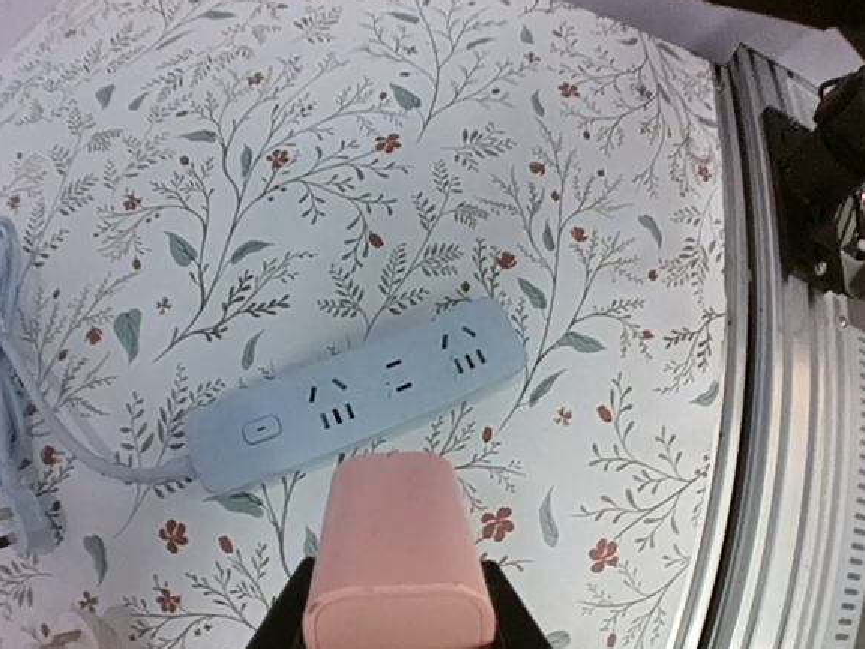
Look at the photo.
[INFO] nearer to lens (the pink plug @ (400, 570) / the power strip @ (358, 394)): the pink plug
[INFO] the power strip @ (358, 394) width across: 5 cm
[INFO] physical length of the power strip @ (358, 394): 17 cm
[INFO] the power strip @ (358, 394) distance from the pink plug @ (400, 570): 18 cm
